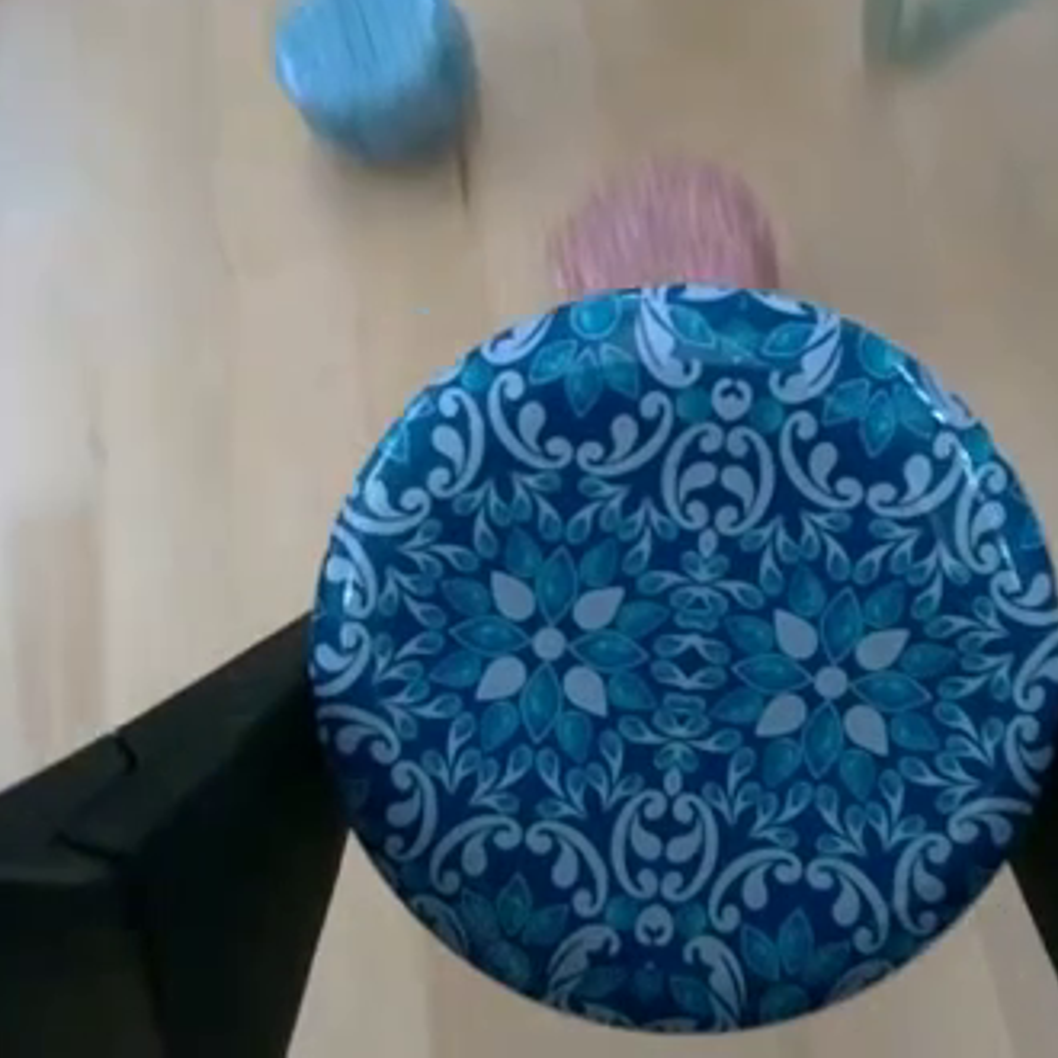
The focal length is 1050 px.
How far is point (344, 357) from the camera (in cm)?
33.5
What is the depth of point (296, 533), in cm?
31.9
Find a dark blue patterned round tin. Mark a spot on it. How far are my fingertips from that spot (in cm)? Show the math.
Where the fingertips would meet: at (682, 659), depth ~ 10.9 cm
Dark blue patterned round tin: at (687, 658), depth ~ 7.9 cm
Forward = object depth - fingertip depth = 7.9 - 10.9 = -3.0 cm
Right of the fingertips ~ -0.2 cm
Down from the fingertips ~ -0.5 cm
Distance = sqrt(forward**2 + right**2 + down**2) = sqrt((-3.0)**2 + (-0.2)**2 + (-0.5)**2) = 3.0 cm
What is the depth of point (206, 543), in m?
0.325
